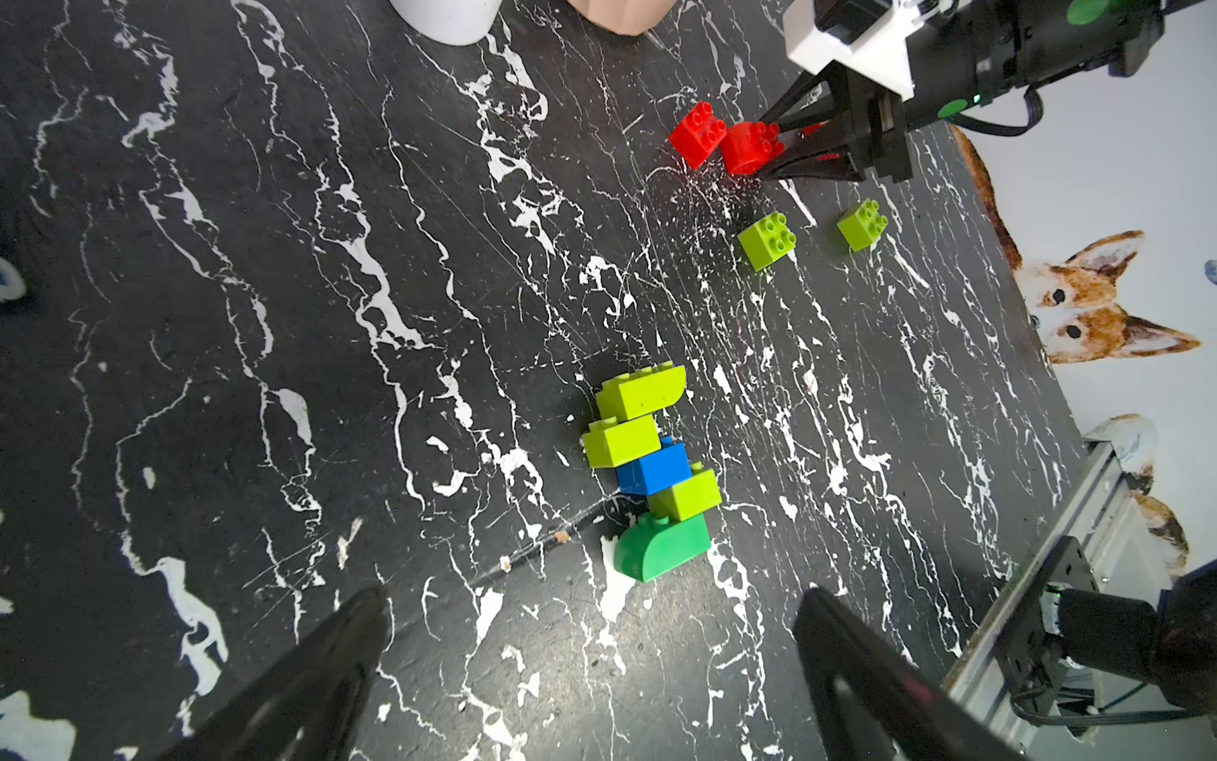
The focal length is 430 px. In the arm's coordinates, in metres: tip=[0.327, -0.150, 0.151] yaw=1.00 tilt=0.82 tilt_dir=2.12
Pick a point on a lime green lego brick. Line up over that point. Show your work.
Lime green lego brick: at (636, 394)
Spot straight below the gripper: (479, 544)
Error right in the picture ≈ 0.074 m
Error up in the picture ≈ 0.072 m
Picture right, in the arm's axes = (cos(yaw), sin(yaw)) = (cos(1.00), sin(1.00)) = (0.540, 0.841)
Picture up, in the arm's axes = (-sin(yaw), cos(yaw)) = (-0.841, 0.540)
Move = error right × picture right + error up × picture up = 0.074 × (0.540, 0.841) + 0.072 × (-0.841, 0.540) = (-0.021, 0.101) m
Goal = tip + move = (0.327, -0.150) + (-0.021, 0.101) = (0.306, -0.049) m
Length of the move = √((-0.021)² + 0.101²) = 0.103 m
Already lined up (within 0.02 m)? 0.103 ≥ 0.02, so no
